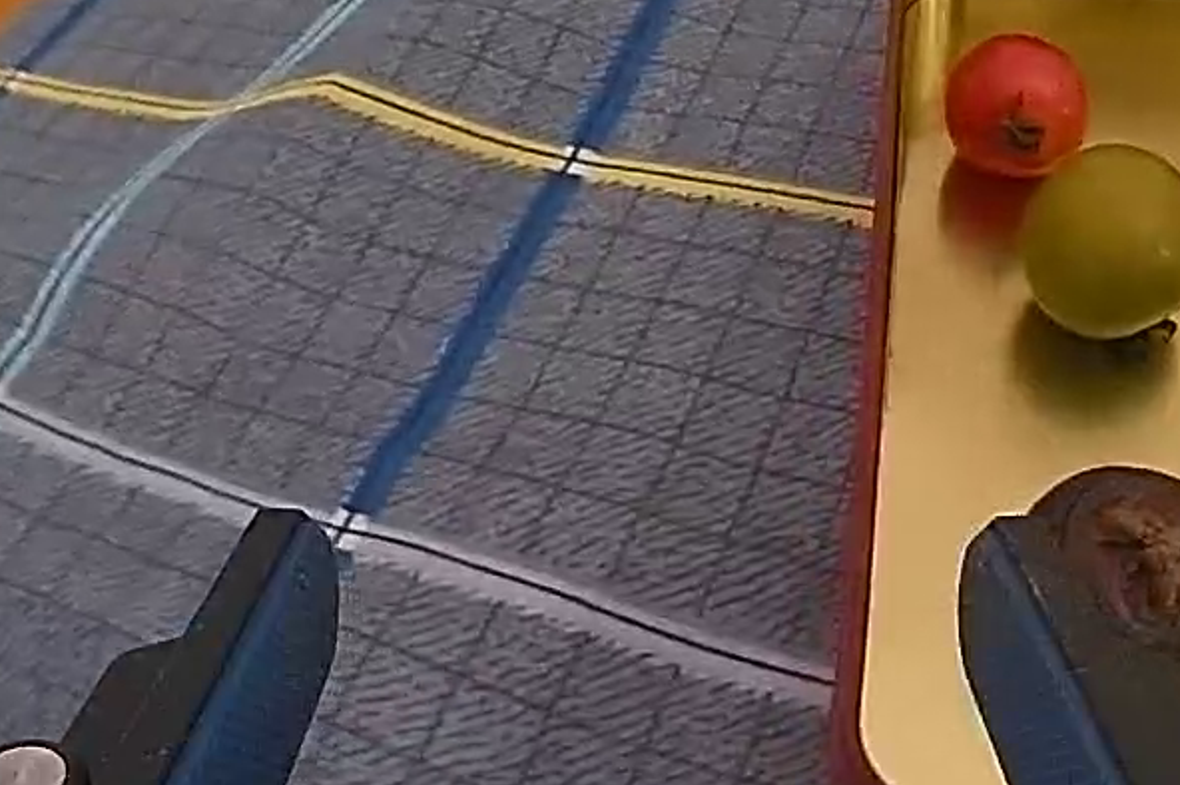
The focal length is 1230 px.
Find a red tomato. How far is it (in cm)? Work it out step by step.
Location: (1017, 108)
Edges: (943, 105), (1087, 105)
Size in pixels = 1087 - 943 = 144 px
Real size ~ 3.0 cm
Depth = focal length * real size / size in pixels = 1230 * 3.0 / 144 = 25.6 cm
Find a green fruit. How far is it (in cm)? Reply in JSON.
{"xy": [1117, 242], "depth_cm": 21.0}
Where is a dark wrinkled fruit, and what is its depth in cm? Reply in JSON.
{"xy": [1151, 548], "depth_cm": 16.4}
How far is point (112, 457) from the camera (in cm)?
23.7
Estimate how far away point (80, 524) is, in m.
0.23
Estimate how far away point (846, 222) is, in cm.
26.1
